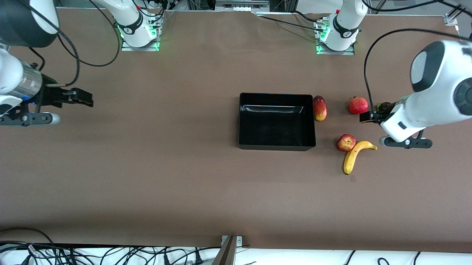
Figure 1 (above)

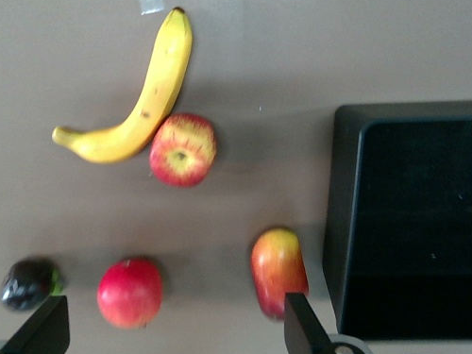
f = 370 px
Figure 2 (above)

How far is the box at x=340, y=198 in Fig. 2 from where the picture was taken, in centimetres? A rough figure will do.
37 centimeters.
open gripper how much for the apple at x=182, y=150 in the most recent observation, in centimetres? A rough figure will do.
6 centimeters.
